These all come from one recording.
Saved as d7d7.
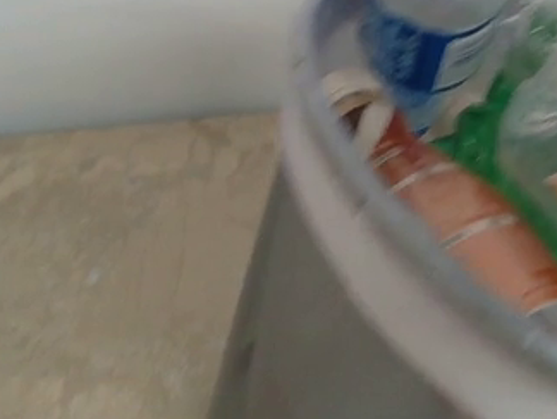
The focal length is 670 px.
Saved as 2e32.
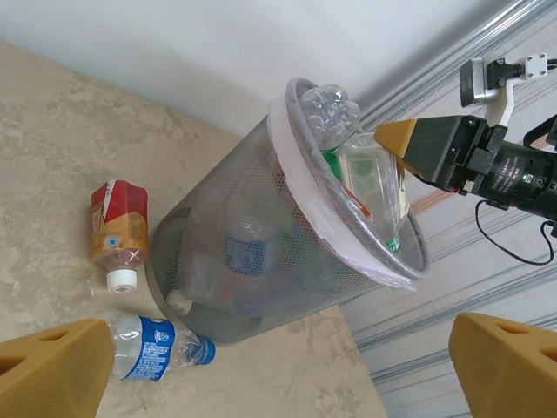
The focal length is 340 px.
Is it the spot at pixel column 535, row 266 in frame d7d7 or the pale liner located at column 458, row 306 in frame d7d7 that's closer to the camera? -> pale liner located at column 458, row 306 in frame d7d7
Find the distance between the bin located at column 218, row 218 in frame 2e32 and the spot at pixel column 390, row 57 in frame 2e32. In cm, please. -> 65.3
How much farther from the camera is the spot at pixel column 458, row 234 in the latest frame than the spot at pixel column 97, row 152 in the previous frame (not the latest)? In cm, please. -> 13.8
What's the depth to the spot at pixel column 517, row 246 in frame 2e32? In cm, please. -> 64.7
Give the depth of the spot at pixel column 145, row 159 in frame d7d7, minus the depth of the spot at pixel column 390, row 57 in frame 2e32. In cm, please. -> -21.2
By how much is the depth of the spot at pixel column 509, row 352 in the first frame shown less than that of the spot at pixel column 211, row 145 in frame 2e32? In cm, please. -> 56.4
